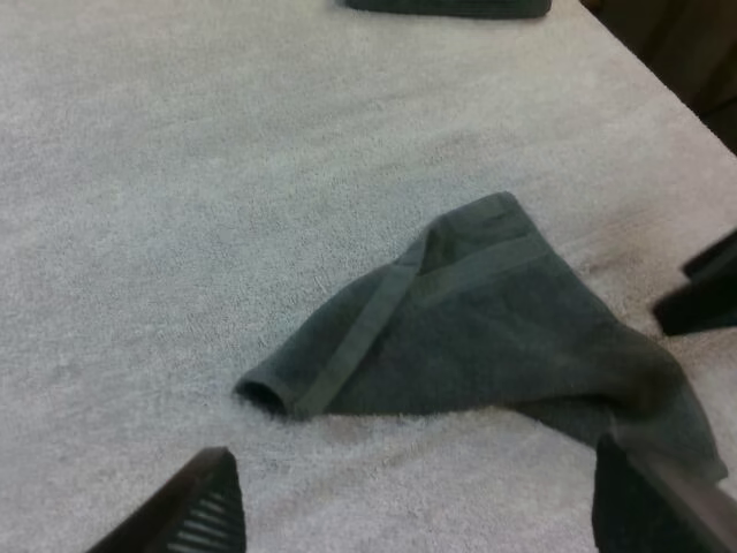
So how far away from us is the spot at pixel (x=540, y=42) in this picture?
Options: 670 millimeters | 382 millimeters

670 millimeters

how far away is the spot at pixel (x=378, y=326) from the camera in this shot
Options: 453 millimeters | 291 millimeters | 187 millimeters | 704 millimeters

453 millimeters

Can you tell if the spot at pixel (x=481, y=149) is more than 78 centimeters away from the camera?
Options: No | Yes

No

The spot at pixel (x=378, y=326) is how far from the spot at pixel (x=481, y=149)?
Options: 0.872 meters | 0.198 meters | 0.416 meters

0.198 meters

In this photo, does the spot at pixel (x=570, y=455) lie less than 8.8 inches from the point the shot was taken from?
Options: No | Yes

No

